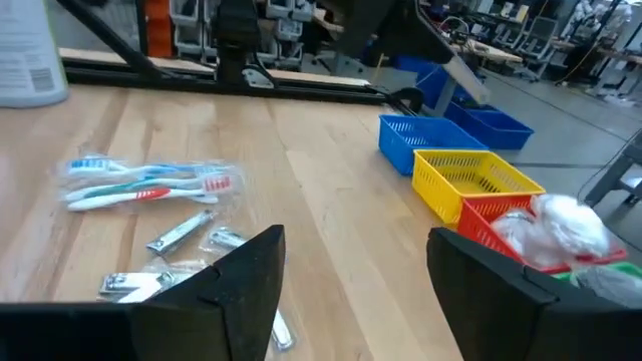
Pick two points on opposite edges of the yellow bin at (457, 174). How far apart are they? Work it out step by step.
Physical size ≈ 16.8 cm
Edge pixels: (413, 186), (541, 186)
Size in pixels = 541 - 413 = 128 px
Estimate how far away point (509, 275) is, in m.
0.07
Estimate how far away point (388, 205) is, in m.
0.44
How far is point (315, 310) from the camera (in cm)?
28.3
